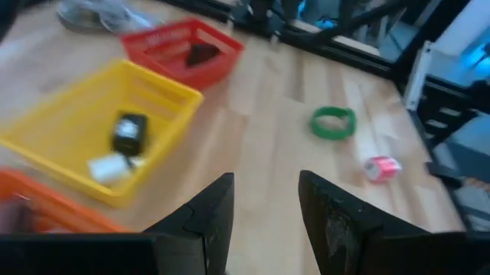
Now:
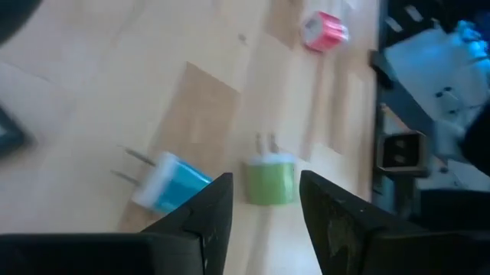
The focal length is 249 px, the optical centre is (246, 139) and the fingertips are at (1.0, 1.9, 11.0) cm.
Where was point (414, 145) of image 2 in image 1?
out of view
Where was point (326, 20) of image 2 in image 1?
[379, 160]
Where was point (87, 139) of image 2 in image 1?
out of view
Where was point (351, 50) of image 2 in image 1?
[408, 168]
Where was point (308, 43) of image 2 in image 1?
[374, 179]
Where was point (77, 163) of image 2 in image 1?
out of view
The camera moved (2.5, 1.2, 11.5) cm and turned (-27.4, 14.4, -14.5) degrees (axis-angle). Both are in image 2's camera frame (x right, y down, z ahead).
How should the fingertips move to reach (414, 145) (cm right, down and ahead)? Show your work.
In image 1: out of view, so can't triangulate
Depth ≈ 25.5 cm
Right of the camera ≈ 17.4 cm
Down from the camera ≈ 0.6 cm
Offset = (right, down, depth) - fingertips = (17.4, 0.6, 25.5) - (1.0, 1.9, 11.0) = (16.4, -1.3, 14.5) cm
Would the fingertips close on that exact spot? no
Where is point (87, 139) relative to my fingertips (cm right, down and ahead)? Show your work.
In image 1: out of view, so can't triangulate
Depth ≈ 13.0 cm
Right of the camera = (x - centre x) × depth / focal length = (87 - 246) × 13.0 / 249 = -8.3 cm
Down from the camera = (y - centre y) × depth / focal length = (139 - 139) × 13.0 / 249 = 0.0 cm
Offset = (right, down, depth) - fingertips = (-8.3, 0.0, 13.0) - (1.0, 1.9, 11.0) = (-9.3, -1.9, 2.0) cm
Would the fingertips close on that exact spot? no
